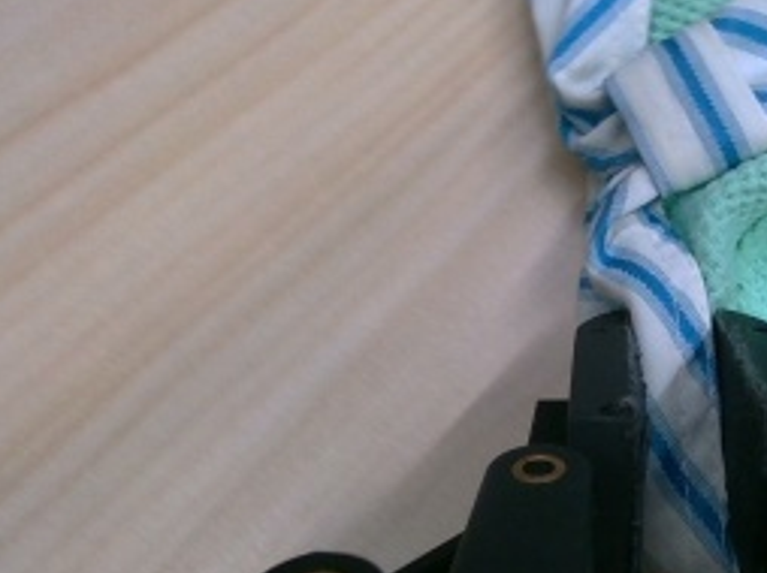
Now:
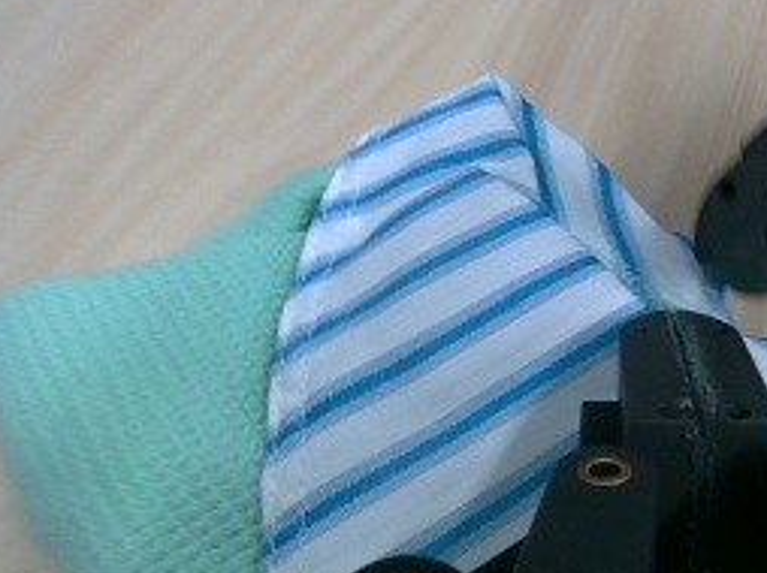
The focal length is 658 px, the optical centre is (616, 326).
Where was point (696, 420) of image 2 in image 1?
on the gripper
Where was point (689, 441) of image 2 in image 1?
on the gripper
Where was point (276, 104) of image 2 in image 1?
out of view
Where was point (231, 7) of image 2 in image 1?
out of view
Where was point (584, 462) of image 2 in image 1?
on the gripper
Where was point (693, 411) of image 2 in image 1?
on the gripper
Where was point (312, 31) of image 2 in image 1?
out of view
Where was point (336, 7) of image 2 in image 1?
out of view
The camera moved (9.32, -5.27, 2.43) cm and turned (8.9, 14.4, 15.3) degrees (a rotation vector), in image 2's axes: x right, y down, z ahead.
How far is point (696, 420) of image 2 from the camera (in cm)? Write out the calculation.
In image 1: it moves with the camera, so can't triangulate
Depth by eye ~ 7.8 cm
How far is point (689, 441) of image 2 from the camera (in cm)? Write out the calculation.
In image 1: it moves with the camera, so can't triangulate
Depth by eye ~ 7.7 cm
